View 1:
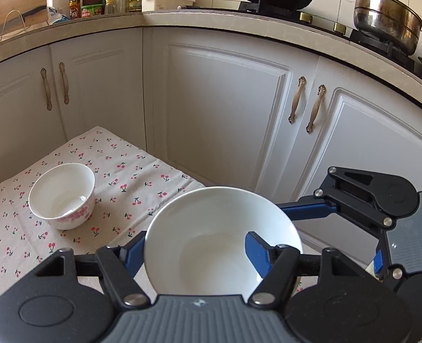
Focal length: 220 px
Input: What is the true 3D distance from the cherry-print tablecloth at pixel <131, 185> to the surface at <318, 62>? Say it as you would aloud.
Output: Fifty-one centimetres.
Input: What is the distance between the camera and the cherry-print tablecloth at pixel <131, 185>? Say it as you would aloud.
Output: Thirty-four centimetres.
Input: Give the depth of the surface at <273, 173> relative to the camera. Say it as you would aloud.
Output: Seventy-one centimetres.
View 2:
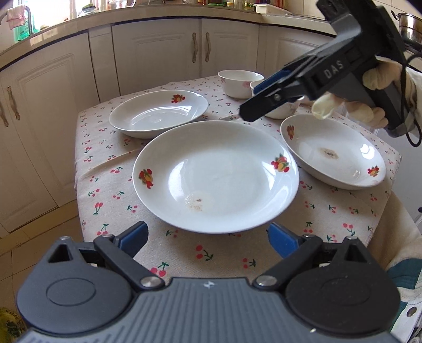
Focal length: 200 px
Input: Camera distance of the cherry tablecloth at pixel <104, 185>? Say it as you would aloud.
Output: Twenty-three centimetres.
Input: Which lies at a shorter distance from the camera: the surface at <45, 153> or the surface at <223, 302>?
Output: The surface at <223, 302>.
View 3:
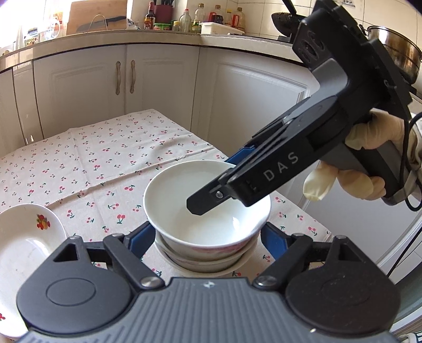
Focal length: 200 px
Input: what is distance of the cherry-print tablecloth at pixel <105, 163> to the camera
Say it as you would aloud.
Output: Thirty-five centimetres.
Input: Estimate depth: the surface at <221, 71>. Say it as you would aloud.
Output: Seventy-nine centimetres.
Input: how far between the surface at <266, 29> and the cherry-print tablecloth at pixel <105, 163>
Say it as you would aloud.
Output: One hundred twenty-five centimetres.
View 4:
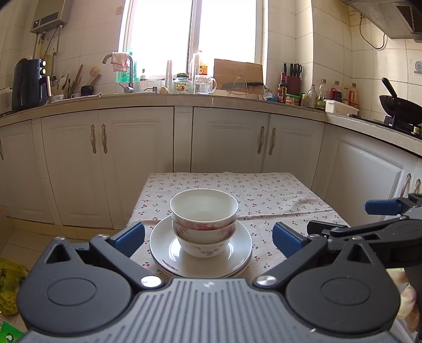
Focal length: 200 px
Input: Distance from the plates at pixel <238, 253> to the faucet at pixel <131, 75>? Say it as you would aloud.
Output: One hundred nineteen centimetres.
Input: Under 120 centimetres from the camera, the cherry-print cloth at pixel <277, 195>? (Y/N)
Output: Y.
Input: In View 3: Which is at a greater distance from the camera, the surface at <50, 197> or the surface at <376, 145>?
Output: The surface at <50, 197>.
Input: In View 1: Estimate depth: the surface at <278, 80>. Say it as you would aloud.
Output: Fifty-five centimetres.
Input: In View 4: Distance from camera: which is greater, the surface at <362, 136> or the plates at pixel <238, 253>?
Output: The surface at <362, 136>.
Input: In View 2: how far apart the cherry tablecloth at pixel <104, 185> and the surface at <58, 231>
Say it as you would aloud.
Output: Eighty-seven centimetres.
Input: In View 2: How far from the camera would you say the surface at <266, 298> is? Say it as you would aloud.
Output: Five centimetres.
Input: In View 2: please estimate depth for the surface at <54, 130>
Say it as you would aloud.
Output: Fifty-six centimetres.
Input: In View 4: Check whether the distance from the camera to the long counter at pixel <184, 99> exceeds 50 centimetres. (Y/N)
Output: Y.
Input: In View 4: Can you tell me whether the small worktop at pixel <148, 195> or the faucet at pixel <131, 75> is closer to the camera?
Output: The small worktop.
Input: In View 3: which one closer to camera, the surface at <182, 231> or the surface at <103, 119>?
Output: The surface at <182, 231>.
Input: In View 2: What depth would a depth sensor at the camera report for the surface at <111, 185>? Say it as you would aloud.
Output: Twenty-three centimetres.
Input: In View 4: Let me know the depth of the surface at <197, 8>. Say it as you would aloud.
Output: One hundred nine centimetres.
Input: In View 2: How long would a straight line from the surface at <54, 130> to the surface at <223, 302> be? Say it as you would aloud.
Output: Eighty-two centimetres.
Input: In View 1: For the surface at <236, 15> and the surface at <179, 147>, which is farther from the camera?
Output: The surface at <179, 147>.
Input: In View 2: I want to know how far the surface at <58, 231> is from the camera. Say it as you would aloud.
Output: Seventy-five centimetres.
